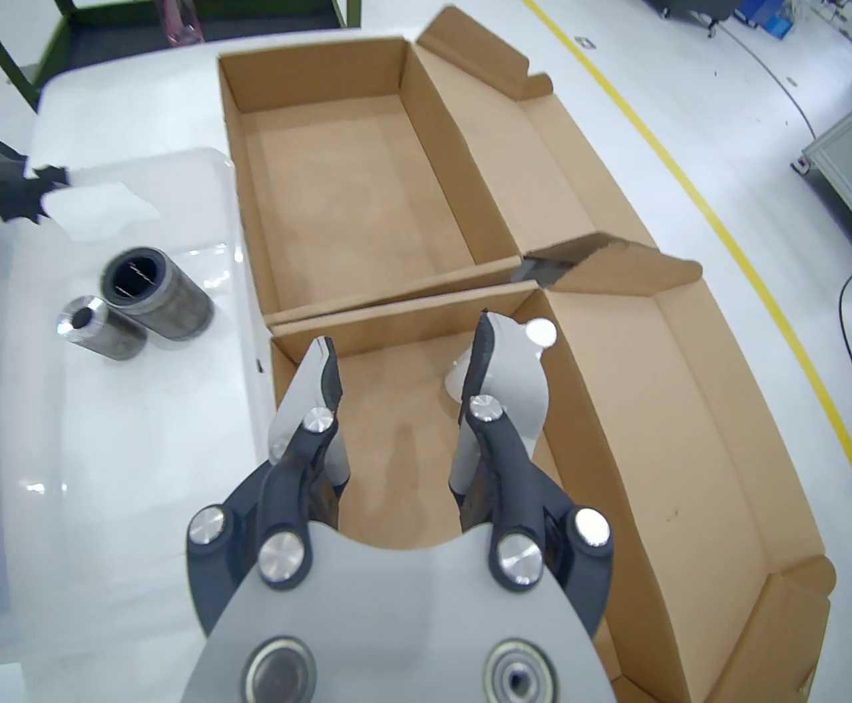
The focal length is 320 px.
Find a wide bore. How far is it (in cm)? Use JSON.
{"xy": [156, 293], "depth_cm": 21.7}
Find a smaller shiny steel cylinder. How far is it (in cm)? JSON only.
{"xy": [100, 327], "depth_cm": 22.5}
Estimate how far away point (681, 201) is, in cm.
137.5
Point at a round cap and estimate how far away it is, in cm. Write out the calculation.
Location: (541, 333)
Edge pixels: (532, 319), (551, 346)
Apparent size = sqrt((551 - 532)^2 + (346 - 319)^2) = 33 px
Physical size: about 1.7 cm
Distance = focal length * physical size / apparent size = 320 * 1.7 / 33 = 16.5 cm
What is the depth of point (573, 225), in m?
0.365
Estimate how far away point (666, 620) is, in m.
0.189
